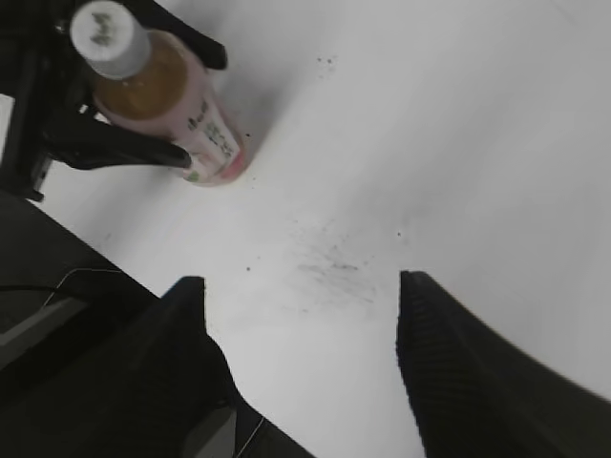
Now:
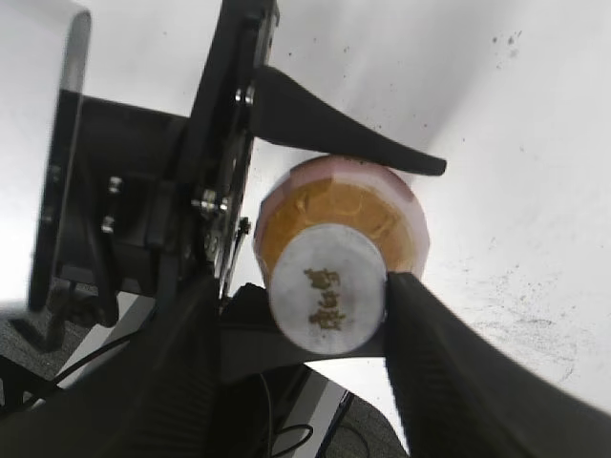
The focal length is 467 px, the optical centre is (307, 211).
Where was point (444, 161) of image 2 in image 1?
[226, 48]
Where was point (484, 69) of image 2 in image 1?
[312, 77]
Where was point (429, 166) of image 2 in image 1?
[215, 47]
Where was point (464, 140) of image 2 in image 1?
[297, 124]
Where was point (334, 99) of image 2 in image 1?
hidden
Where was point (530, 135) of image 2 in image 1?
[342, 124]
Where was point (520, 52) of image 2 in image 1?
[336, 69]
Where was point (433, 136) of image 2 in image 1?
[276, 120]
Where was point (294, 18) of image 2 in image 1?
hidden
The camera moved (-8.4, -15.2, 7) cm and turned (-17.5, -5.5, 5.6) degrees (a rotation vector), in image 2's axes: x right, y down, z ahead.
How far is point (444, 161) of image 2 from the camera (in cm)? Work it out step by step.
Match in image 1: (226, 48)
Lens distortion: small
Corrected for the turn = (226, 48) rotated by (17.5, 5.5, -5.6) degrees = (236, -125)
Shift in y = -125 − 161 = -286 px
Pixels from centre = -125 − 211 = -336 px
Depth = (focal length × move down − pixels from centre × move ahead) / shift = (467 × (-15.2) − (-336) × 7) / (-286) = (-7098.4 − (-2352)) / (-286) = -4746.4 / (-286) = 16.6 cm
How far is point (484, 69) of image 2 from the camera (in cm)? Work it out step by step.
Match in image 1: (312, 77)
Lens distortion: small
Corrected for the turn = (312, 77) rotated by (17.5, 5.5, -5.6) degrees = (339, -101)
Shift in y = -101 − 69 = -170 px
Pixels from centre = -101 − 211 = -312 px
Depth = (focal length × move down − pixels from centre × move ahead) / shift = (467 × (-15.2) − (-312) × 7) / (-170) = (-7098.4 − (-2184)) / (-170) = -4914.4 / (-170) = 28.9 cm
